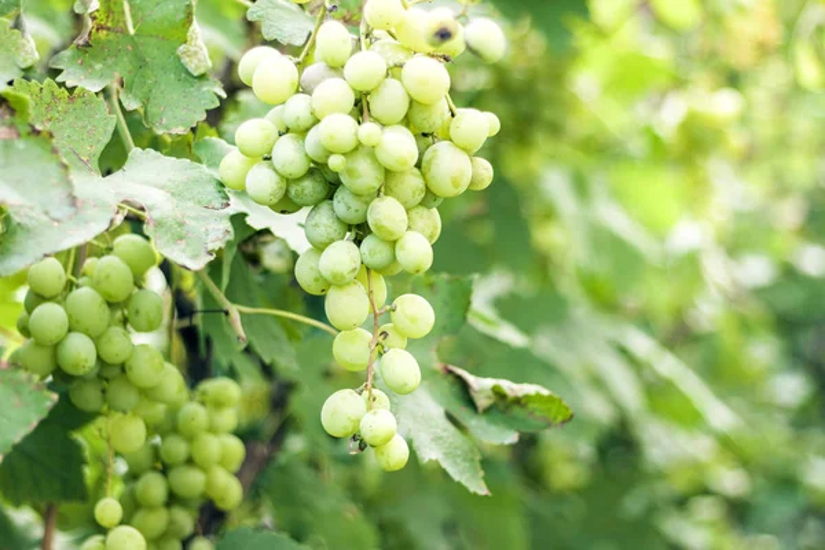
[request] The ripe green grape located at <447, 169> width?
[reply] ~0.7 inches
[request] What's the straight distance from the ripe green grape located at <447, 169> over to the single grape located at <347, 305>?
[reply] ~2.4 inches
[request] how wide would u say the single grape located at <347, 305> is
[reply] ~0.6 inches
